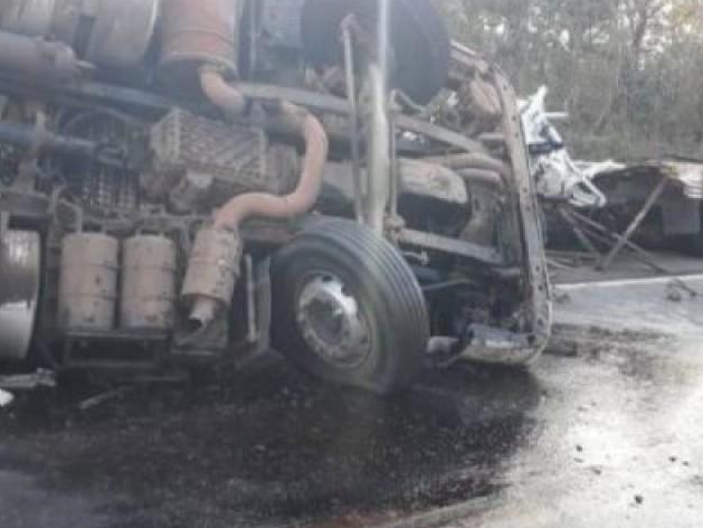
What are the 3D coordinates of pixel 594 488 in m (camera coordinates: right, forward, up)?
(0.86, 3.74, -0.79)

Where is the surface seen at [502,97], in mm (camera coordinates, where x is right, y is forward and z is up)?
(866, 6106, 953)

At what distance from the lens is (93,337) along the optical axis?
4.48m

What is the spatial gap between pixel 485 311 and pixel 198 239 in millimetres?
1877

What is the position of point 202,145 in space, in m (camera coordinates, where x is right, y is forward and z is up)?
(-0.69, 5.03, 0.55)

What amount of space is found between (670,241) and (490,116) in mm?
7337

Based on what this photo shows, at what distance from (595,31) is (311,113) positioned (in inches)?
564

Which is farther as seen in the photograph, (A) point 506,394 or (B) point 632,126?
(B) point 632,126

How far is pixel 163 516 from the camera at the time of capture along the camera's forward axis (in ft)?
10.7

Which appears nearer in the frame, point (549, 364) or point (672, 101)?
point (549, 364)

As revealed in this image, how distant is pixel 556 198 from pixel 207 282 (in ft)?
23.3

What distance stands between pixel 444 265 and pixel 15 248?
2.31 m

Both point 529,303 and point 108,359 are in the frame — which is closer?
point 108,359

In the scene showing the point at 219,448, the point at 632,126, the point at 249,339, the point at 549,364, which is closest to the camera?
the point at 219,448

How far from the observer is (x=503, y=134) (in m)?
6.07

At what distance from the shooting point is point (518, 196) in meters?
5.87

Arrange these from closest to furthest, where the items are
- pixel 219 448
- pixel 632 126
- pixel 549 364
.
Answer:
pixel 219 448 → pixel 549 364 → pixel 632 126

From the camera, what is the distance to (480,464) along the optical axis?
3971 mm

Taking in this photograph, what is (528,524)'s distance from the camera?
11.0ft

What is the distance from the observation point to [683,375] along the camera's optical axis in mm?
5787

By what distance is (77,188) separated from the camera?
16.8ft

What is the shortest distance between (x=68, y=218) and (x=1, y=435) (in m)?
1.12

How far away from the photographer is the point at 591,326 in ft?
23.9
